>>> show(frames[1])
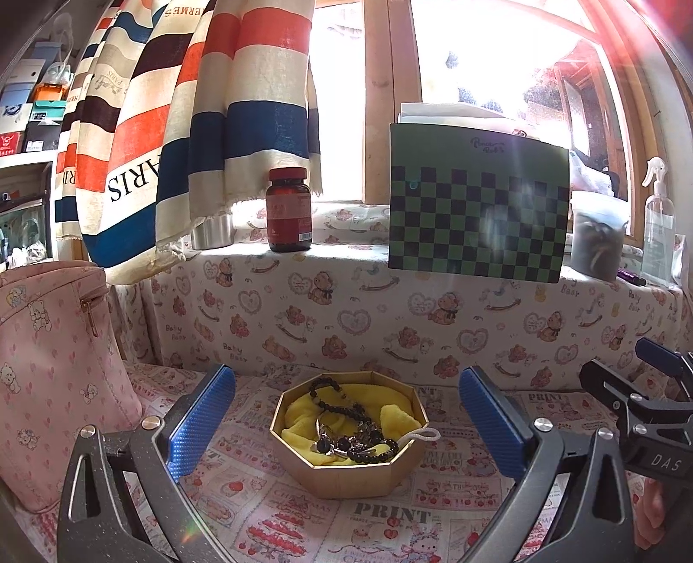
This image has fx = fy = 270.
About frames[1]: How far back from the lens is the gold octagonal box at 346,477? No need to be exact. approximately 141 mm
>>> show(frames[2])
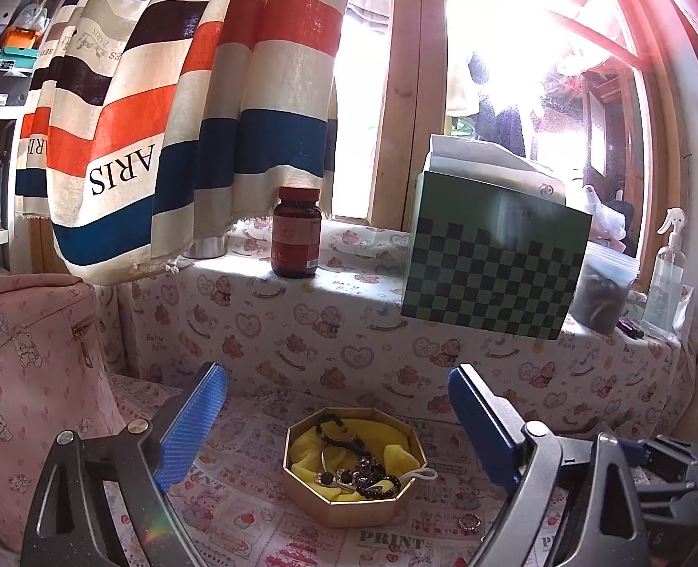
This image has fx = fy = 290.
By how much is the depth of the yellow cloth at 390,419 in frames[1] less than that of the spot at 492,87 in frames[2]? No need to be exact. 455 mm
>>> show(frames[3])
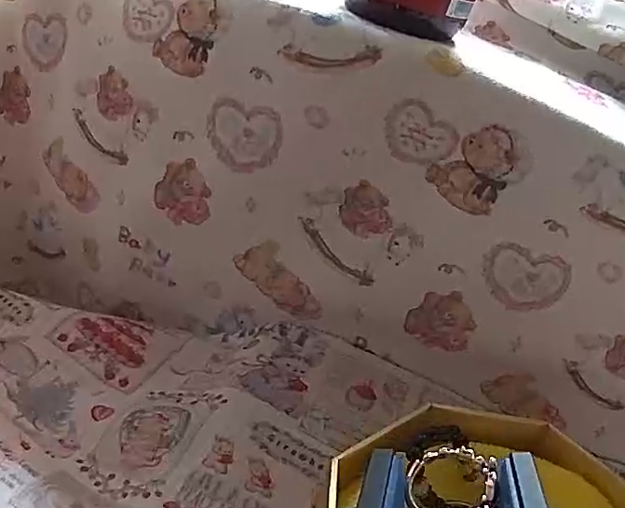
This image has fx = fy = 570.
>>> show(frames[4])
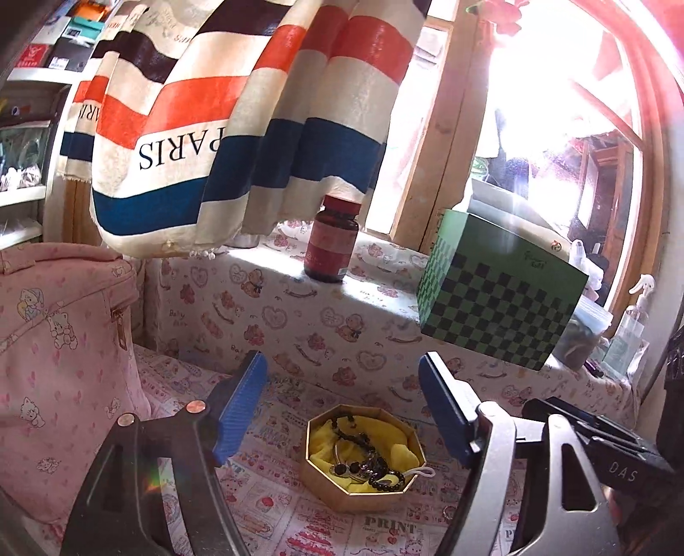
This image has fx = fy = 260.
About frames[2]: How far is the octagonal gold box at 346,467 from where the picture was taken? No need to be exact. approximately 238 mm
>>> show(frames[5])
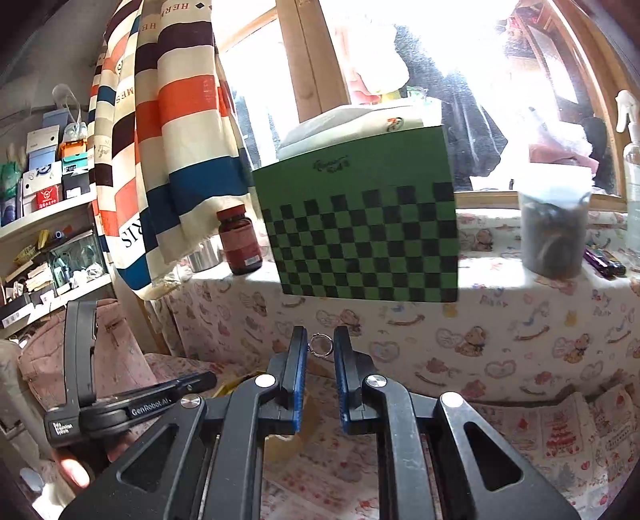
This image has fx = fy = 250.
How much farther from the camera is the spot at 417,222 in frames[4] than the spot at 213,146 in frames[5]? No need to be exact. 120 mm
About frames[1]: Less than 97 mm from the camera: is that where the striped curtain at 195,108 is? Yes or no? no
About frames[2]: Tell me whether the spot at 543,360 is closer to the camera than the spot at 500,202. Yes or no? no
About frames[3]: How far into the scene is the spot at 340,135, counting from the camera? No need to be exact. approximately 226 mm
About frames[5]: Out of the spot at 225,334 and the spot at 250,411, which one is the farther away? the spot at 225,334
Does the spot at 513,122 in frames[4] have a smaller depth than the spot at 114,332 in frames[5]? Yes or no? no
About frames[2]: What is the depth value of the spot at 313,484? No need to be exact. approximately 198 mm
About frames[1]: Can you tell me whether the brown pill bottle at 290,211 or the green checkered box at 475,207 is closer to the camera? the green checkered box
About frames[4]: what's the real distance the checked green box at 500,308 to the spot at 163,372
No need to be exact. approximately 415 mm
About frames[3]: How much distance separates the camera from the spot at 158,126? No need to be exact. approximately 254 mm
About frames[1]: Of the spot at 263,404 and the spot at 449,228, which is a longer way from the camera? the spot at 263,404
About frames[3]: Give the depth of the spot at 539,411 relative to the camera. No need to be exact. approximately 251 mm
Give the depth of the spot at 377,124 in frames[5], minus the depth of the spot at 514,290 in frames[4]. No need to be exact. -47 mm
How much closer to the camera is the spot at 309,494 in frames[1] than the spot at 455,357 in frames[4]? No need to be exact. 135 mm
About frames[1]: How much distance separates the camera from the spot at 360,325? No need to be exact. approximately 290 mm
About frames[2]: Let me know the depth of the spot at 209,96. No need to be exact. approximately 201 mm
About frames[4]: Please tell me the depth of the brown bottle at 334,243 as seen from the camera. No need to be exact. approximately 306 mm
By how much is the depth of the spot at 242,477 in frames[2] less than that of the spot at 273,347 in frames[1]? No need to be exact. 121 mm
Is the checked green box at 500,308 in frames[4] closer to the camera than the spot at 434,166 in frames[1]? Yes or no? no
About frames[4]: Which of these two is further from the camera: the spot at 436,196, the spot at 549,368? the spot at 436,196
